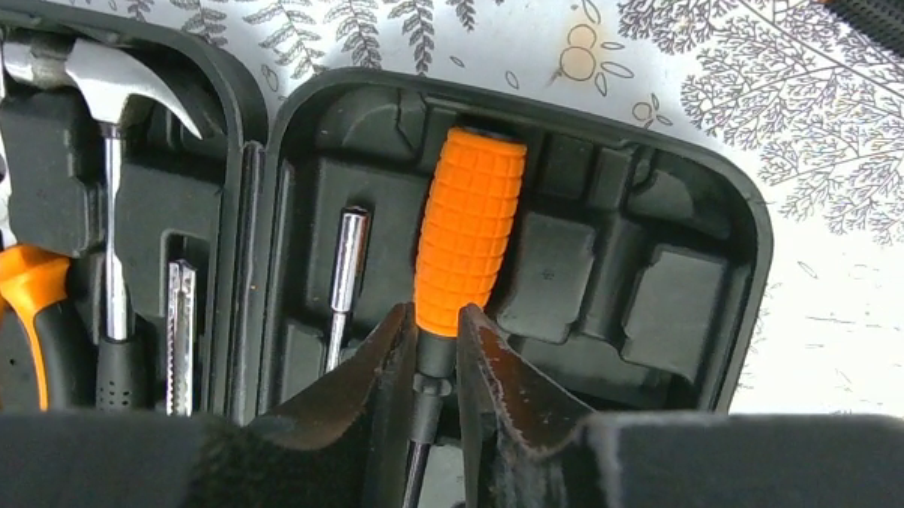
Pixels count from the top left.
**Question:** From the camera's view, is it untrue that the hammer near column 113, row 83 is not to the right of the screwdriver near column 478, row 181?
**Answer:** no

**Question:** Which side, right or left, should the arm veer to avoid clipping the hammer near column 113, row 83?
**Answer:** right

